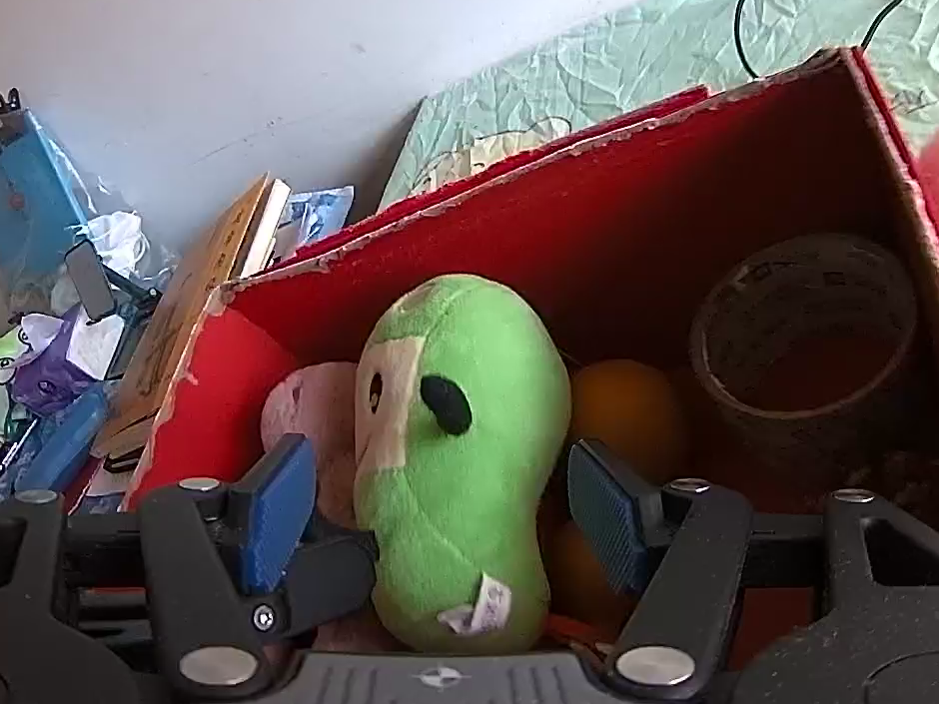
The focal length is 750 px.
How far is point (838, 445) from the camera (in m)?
0.208
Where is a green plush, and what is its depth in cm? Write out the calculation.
Position in the image: (465, 401)
Endpoints: (357, 463), (553, 465)
Size in pixels = √((553 - 357)² + (465 - 463)²) = 196 px
Real size ≈ 6.2 cm
Distance from the camera = focal length · real size / size in pixels = 750 · 6.2 / 196 = 23.7 cm
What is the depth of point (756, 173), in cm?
23.9
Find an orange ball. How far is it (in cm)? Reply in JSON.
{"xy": [625, 401], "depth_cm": 25.9}
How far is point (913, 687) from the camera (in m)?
0.047
